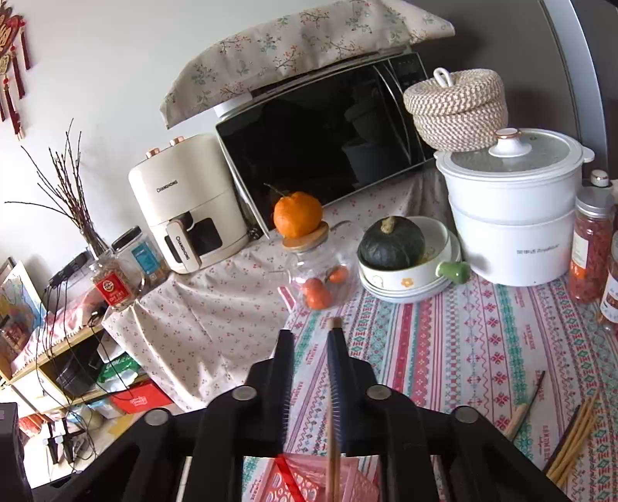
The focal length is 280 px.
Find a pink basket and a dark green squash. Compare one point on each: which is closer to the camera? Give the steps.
Pink basket: at (308, 469), depth ~ 17.9 cm
Dark green squash: at (393, 243), depth ~ 40.4 cm
Comparison: 17.9 < 40.4
Answer: pink basket
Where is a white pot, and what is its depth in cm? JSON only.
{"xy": [524, 180], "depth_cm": 24.0}
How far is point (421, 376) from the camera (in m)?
0.31
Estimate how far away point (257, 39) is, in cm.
39.8
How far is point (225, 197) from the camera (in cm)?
62.5
